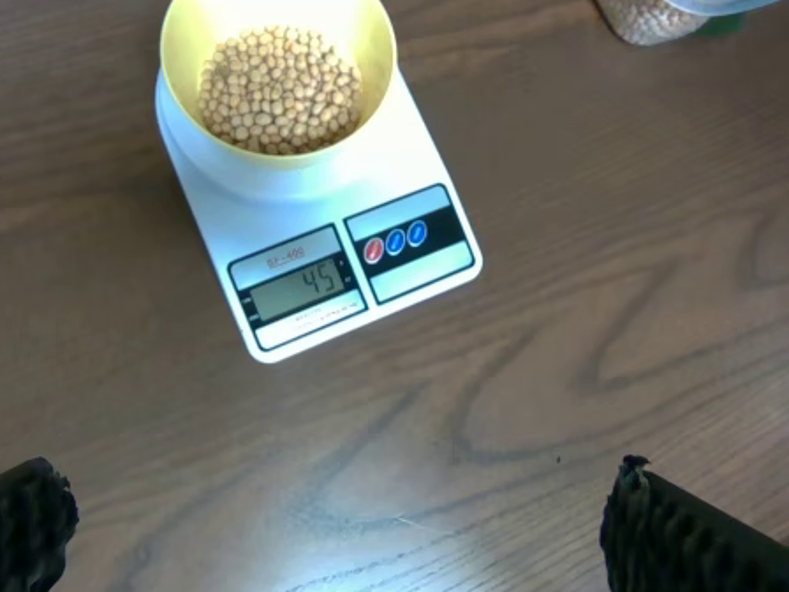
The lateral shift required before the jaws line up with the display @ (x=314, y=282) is 1.7 cm to the left.
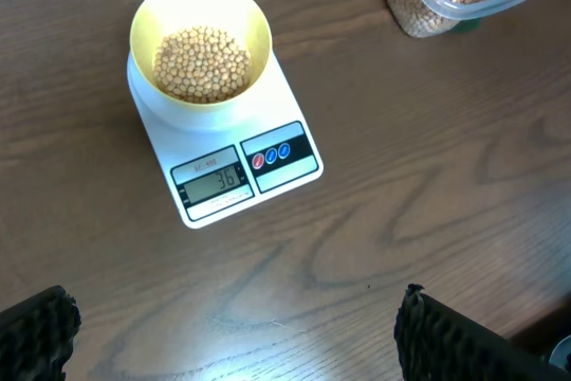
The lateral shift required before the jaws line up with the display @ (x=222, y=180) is 1.7 cm to the left.
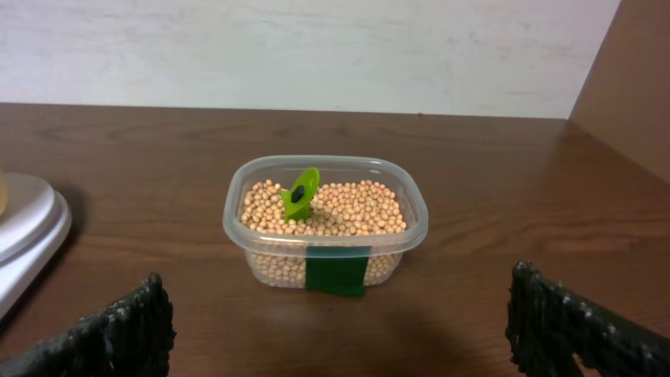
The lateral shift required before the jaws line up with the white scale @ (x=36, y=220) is 24.7 cm to the left.
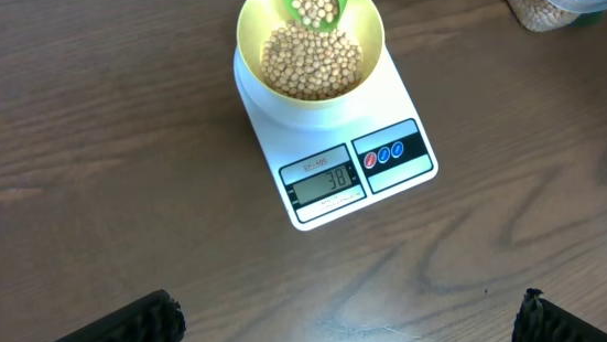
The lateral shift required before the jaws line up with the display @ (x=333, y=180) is 1.7 cm to the left.
